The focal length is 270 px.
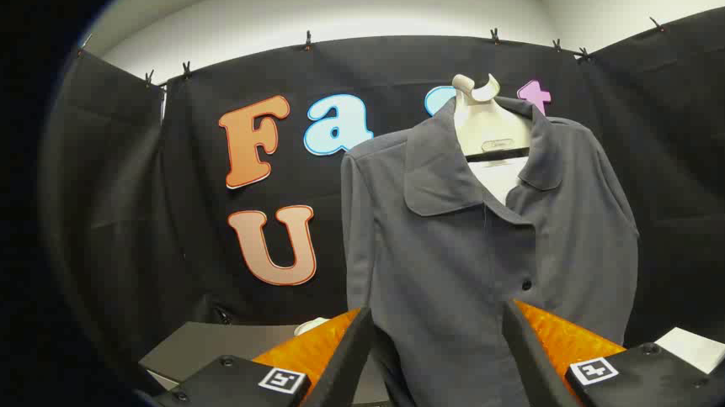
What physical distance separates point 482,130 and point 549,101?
3.094ft

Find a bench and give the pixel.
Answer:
(209, 346)

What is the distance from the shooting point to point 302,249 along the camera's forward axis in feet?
3.158

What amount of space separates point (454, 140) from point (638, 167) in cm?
111.3

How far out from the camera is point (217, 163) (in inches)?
36.63

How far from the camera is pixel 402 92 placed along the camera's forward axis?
92.4cm

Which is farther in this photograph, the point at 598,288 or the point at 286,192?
the point at 286,192

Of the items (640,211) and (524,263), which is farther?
(640,211)

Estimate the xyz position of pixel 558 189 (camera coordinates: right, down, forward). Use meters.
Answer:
(0.265, -0.020, 0.300)

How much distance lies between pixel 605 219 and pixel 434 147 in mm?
294

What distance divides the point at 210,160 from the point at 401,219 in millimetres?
915

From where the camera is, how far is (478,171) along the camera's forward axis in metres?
0.319

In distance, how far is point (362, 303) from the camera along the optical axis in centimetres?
33.2

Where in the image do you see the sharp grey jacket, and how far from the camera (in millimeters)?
(478, 254), 302 millimeters

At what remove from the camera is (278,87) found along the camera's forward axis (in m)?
0.927

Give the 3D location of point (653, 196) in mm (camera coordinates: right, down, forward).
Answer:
(1171, -15, 624)

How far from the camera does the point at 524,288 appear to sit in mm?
292

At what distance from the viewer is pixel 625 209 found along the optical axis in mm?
270
